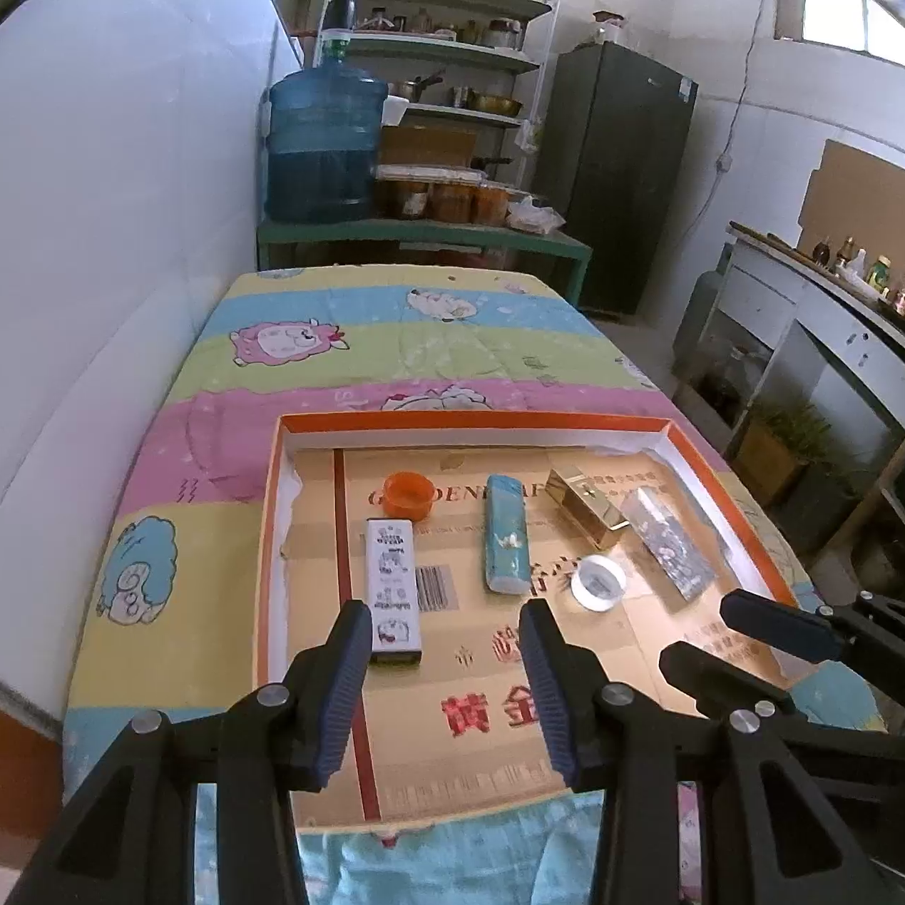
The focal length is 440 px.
Which way does the orange-rimmed cardboard tray at (654, 426) have to go in the picture to reach the white lid? Up or down? Answer: down
In terms of the image's left and right, which way does the orange cap at (408, 493) go to reach the orange-rimmed cardboard tray at (654, 426)? Answer: right
The white cartoon box at (391, 570) stays where it is. Does the orange-rimmed cardboard tray at (654, 426) need to be moved left or right to reach it? Answer: left
Which way must the white cartoon box at (391, 570) move to reach the gold box at (588, 508), left or right? Answer: right
Seen from the wrist camera, is moving the white lid toward the white cartoon box at (391, 570) a move to the right or to the left? Answer: left
Suppose the dark fridge at (618, 171) doesn't move. Would the teal box at (505, 533) have to travel farther from the camera or closer to the camera to reach it? Answer: farther
Is the white cartoon box at (391, 570) too wide to grasp if the fingers open to 6 cm? Yes or no? Answer: no
